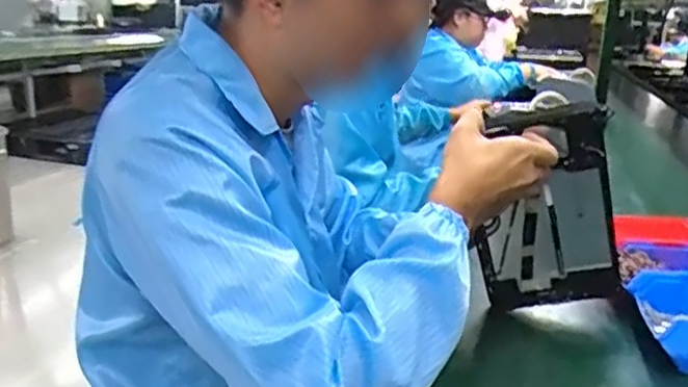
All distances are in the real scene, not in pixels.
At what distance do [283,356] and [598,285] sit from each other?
17.91 inches

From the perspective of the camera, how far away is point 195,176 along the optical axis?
0.55m

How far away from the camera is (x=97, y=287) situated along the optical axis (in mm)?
718

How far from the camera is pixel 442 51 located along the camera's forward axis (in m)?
2.38

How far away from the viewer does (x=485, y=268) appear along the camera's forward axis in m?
0.81

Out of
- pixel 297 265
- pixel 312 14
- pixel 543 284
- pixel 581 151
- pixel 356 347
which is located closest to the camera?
pixel 356 347

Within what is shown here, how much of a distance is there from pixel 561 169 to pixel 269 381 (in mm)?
399

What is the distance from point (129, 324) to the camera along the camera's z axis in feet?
2.20

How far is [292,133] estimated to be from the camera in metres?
0.76

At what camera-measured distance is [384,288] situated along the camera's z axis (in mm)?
565

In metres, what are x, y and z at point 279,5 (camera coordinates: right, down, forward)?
(-0.062, -0.179, 0.642)

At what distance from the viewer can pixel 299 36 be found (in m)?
0.68

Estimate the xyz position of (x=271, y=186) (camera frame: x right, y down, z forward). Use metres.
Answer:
(-0.067, -0.006, 0.628)

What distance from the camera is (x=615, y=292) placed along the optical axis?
2.653 ft

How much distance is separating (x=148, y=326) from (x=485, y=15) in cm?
205.1

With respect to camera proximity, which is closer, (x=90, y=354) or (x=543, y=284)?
(x=90, y=354)

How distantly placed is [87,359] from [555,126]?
1.789ft

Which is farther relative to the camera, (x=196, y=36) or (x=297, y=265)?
(x=196, y=36)

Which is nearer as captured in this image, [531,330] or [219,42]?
[219,42]

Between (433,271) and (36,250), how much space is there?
8.154 feet

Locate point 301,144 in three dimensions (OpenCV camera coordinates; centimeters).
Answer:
(-4.8, -5.7, 77.5)

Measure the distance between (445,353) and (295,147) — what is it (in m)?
0.30

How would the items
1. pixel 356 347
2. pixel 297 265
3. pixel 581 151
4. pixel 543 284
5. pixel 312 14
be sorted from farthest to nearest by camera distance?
pixel 543 284
pixel 581 151
pixel 312 14
pixel 297 265
pixel 356 347
